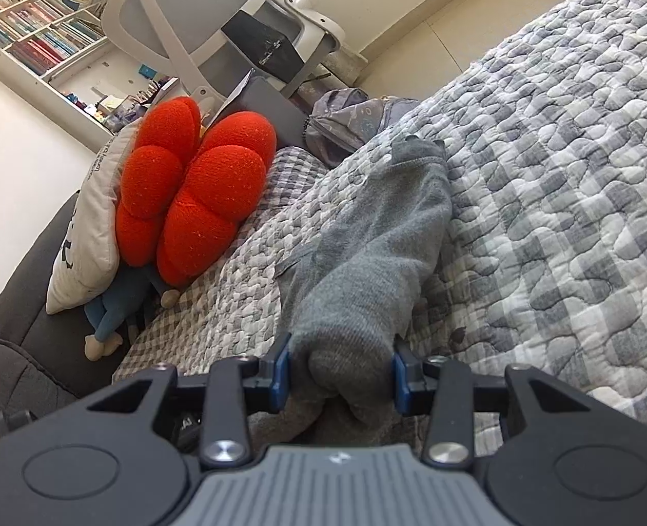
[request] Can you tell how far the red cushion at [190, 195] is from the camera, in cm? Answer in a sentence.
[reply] The distance between the lens and the red cushion at [190, 195] is 60.1 cm.
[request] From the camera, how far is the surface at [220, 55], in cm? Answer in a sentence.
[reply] The camera sees the surface at [220, 55] at a depth of 94.4 cm.
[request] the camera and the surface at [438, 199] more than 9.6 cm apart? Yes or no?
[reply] Yes
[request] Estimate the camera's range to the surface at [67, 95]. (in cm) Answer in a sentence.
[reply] The surface at [67, 95] sits 125.8 cm from the camera.
